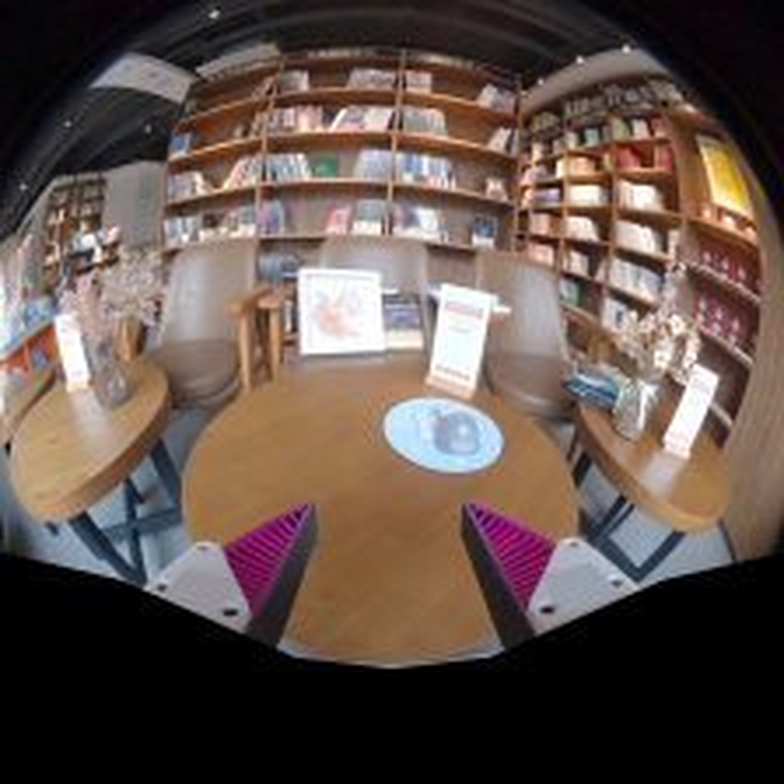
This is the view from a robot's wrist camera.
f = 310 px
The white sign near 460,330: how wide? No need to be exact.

9 cm

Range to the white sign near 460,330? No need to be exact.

59 cm

